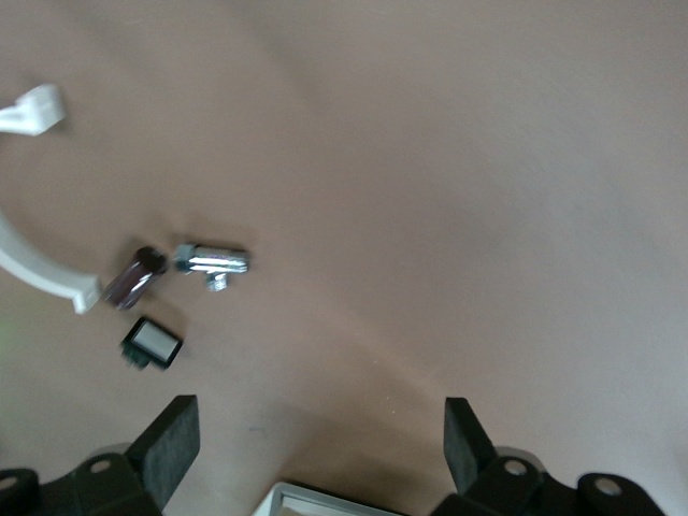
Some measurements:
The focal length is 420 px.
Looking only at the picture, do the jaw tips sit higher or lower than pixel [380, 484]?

Higher

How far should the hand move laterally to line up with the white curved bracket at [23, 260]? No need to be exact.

0.28 meters left

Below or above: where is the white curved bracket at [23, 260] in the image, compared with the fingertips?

Above

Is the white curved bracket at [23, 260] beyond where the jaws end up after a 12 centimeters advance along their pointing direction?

Yes

